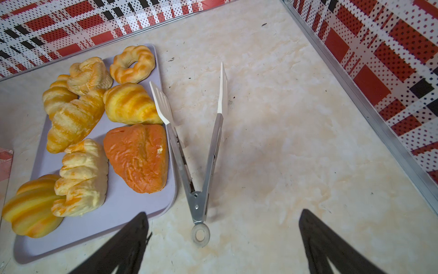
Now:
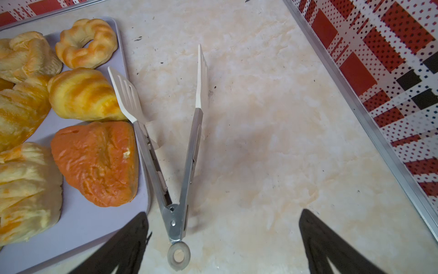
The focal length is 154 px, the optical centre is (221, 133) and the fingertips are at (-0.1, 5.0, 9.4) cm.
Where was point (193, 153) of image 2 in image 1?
[214, 150]
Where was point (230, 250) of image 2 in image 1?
[244, 240]
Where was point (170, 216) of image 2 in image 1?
[194, 201]
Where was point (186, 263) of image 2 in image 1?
[206, 242]
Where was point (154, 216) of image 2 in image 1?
[179, 205]
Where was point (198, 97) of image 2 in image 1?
[220, 104]
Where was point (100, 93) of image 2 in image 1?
[142, 102]
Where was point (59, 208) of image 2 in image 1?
[105, 193]
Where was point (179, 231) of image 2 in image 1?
[201, 214]
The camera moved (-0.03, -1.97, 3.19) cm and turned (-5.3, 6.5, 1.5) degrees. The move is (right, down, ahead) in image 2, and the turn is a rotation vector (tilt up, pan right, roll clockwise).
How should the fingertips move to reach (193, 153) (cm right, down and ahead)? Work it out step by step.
Same point in image 1: (214, 150)
Lens distortion: small
Corrected for the turn = (214, 150) rotated by (5.3, -6.5, -1.5) degrees = (197, 136)
Shift in y = 136 - 153 = -17 px
Pixels from centre = 136 - 133 = 3 px
Depth = (focal length * move down - pixels from centre * move ahead) / shift = (154 * (-1.97) - 3 * 3.19) / (-17) = (-303.38 - 9.57) / (-17) = -312.95 / (-17) = 18.4 cm
Right of the camera = (x - centre x) * depth / focal length = (193 - 221) * 18.4 / 154 = -3.3 cm
Down from the camera = (y - centre y) * depth / focal length = (153 - 133) * 18.4 / 154 = 2.4 cm
Offset = (right, down, depth) - fingertips = (-3.3, 2.4, 18.4) - (-0.1, 5.0, 9.4) = (-3.2, -2.6, 9.0) cm
Between the fingers? no
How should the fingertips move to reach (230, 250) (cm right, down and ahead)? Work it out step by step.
Same point in image 1: (244, 240)
Lens distortion: small
Corrected for the turn = (244, 240) rotated by (5.3, -6.5, -1.5) degrees = (228, 219)
Shift in y = 219 - 250 = -31 px
Pixels from centre = 219 - 133 = 86 px
Depth = (focal length * move down - pixels from centre * move ahead) / shift = (154 * (-1.97) - 86 * 3.19) / (-31) = (-303.38 - 274.34) / (-31) = -577.72 / (-31) = 18.6 cm
Right of the camera ≈ 1.0 cm
Down from the camera ≈ 13.2 cm
Offset = (right, down, depth) - fingertips = (1.0, 13.2, 18.6) - (-0.1, 5.0, 9.4) = (1.1, 8.2, 9.2) cm
Between the fingers? no
